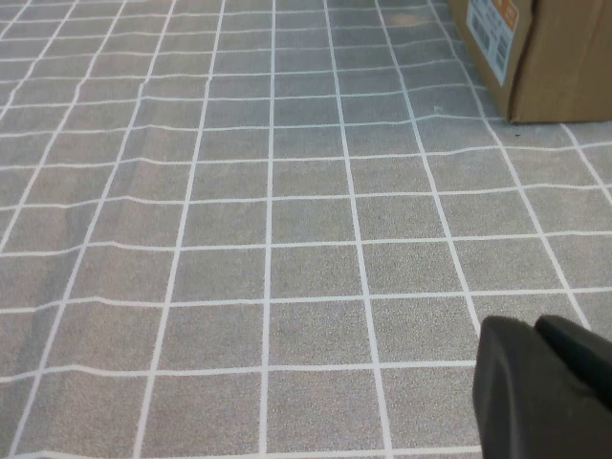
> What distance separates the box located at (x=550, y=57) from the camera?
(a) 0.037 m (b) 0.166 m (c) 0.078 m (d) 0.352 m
(d)
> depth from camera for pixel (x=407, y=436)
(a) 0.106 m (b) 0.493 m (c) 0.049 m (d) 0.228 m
(d)
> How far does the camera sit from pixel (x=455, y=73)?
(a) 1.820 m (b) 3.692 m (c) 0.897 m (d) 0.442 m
(d)
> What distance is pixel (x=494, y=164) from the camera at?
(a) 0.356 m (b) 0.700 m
(a)
